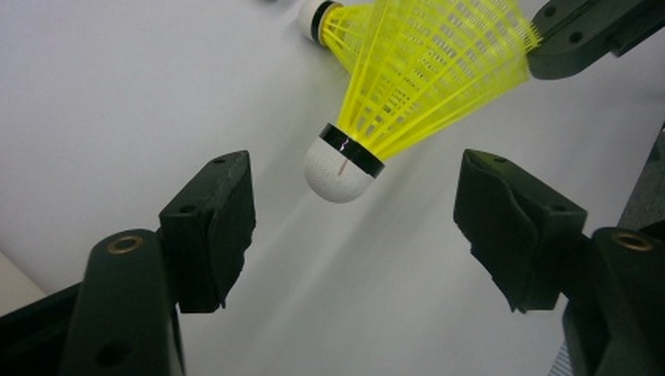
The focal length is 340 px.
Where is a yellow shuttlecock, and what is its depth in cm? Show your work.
Position in the image: (441, 58)
Opposite edges: (367, 28), (439, 131)
Apparent span = √((439 - 367)² + (131 - 28)²) = 126 px
True span ≈ 4.0 cm
Distance from the camera = focal length × true span / apparent span = 340 × 4.0 / 126 = 10.8 cm
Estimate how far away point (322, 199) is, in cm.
20.3
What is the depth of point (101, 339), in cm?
5.1
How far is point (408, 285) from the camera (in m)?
0.194
